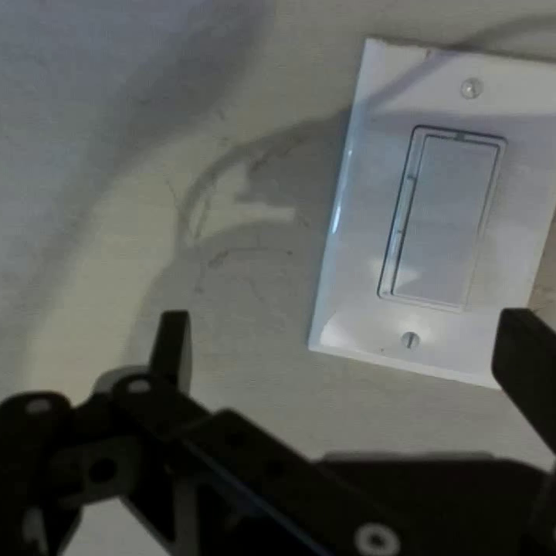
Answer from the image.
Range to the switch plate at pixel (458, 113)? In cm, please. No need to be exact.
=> 20 cm.
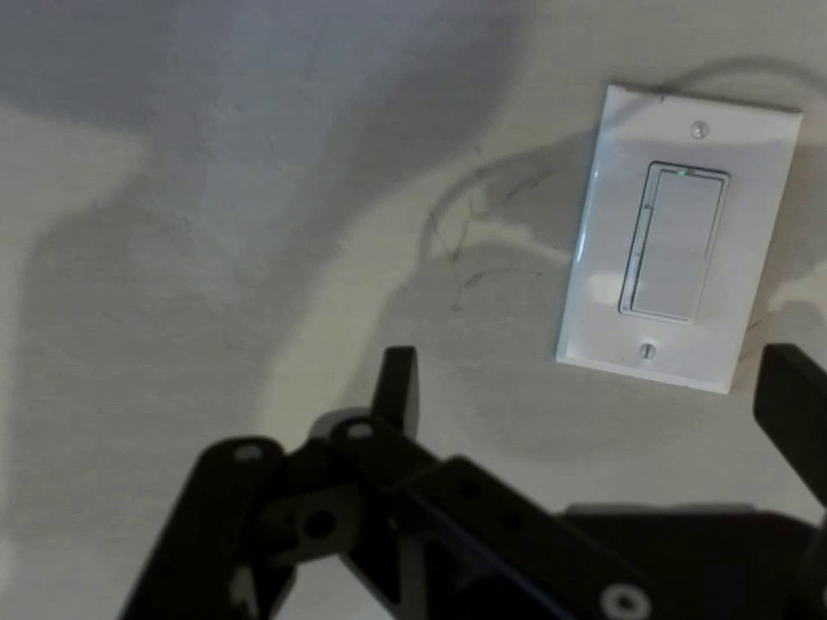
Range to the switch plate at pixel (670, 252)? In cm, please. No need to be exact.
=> 27 cm.
